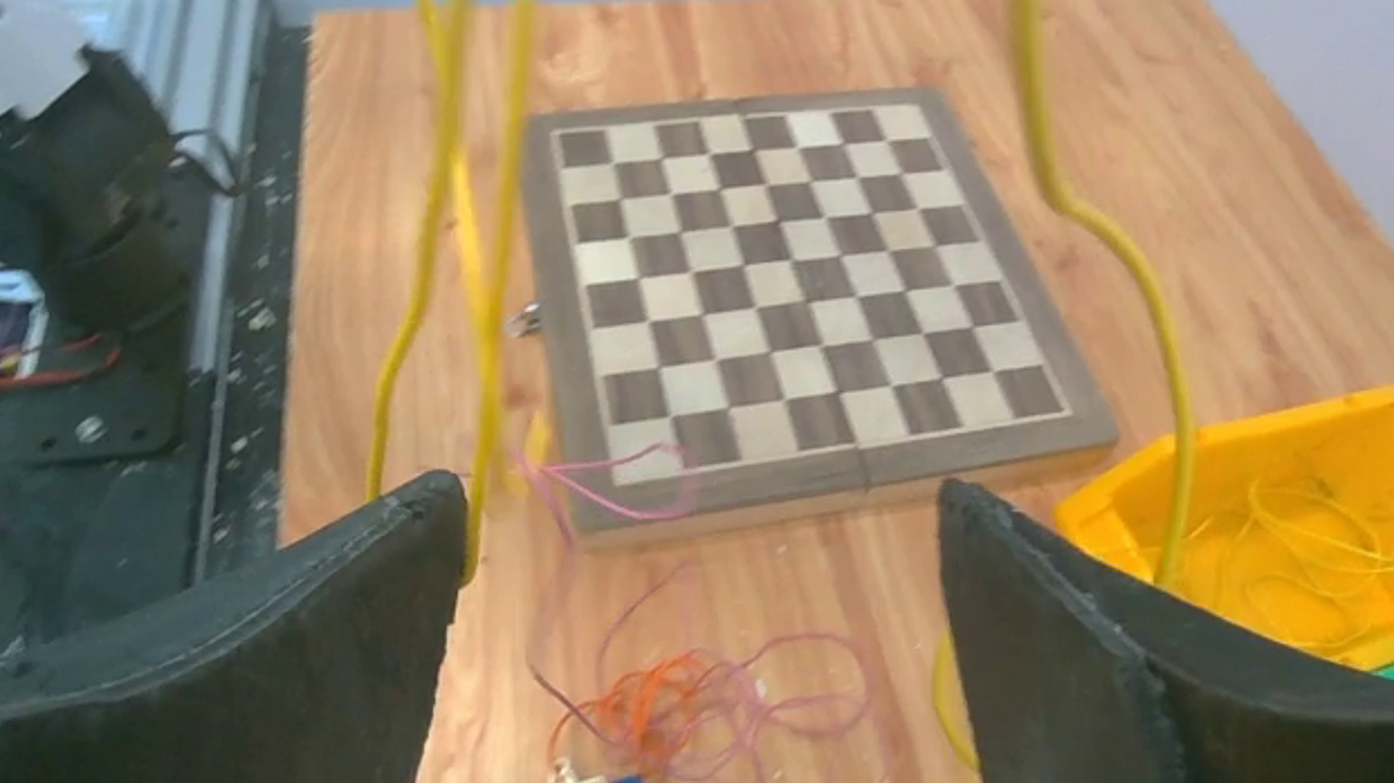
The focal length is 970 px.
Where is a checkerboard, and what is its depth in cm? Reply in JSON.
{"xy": [806, 326], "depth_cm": 52.7}
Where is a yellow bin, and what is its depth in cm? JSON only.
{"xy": [1361, 559], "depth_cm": 50.1}
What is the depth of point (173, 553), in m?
0.442
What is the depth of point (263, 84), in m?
0.646
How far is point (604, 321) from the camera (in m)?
0.515
